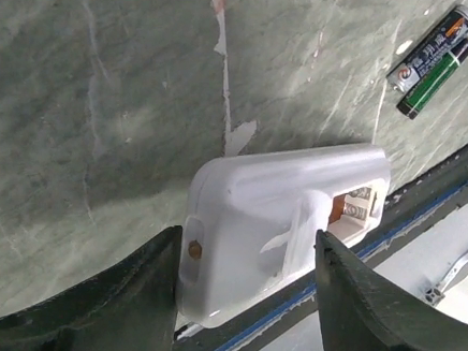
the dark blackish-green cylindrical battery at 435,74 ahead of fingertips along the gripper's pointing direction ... 0.092 metres
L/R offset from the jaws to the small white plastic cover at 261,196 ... 0.004 metres right
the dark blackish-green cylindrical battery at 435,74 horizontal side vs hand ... Right
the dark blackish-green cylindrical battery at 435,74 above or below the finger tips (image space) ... Above
